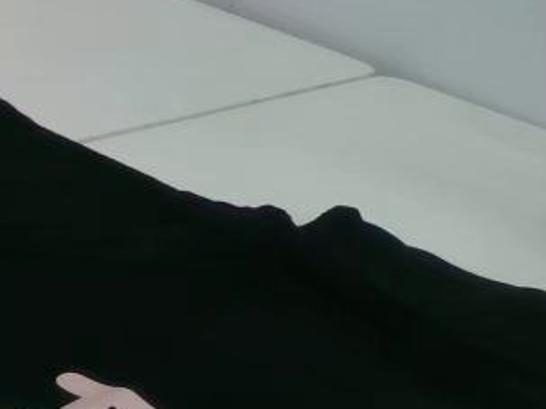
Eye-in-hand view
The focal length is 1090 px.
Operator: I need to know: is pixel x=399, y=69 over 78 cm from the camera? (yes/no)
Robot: Yes
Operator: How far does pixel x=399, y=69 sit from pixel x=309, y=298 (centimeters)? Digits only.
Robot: 52.1
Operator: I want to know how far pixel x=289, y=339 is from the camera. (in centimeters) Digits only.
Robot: 47.9
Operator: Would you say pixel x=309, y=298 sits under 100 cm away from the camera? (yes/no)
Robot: Yes
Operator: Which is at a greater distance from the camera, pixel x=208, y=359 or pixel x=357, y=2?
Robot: pixel x=357, y=2
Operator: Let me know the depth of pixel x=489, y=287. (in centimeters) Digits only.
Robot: 57.5
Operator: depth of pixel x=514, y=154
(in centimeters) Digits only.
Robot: 84.5
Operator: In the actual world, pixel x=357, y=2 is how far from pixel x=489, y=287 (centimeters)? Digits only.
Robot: 49.2
